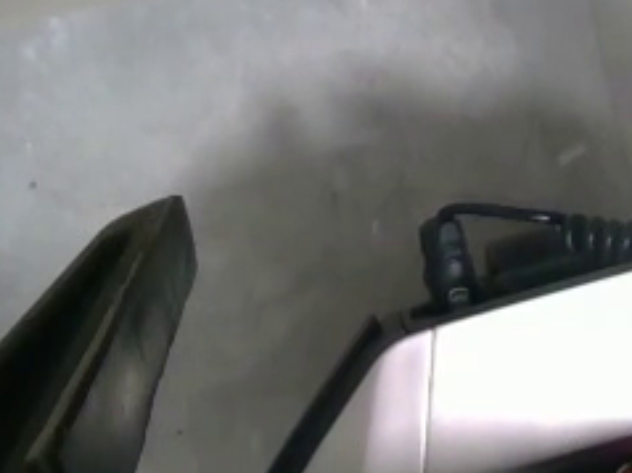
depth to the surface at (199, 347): 0.701 metres
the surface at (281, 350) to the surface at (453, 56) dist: 0.269 metres
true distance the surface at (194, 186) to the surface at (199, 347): 0.127 metres
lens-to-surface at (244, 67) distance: 0.679 metres
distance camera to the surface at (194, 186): 0.689 metres
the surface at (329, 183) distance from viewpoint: 0.685 metres
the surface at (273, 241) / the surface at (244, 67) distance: 0.135 metres
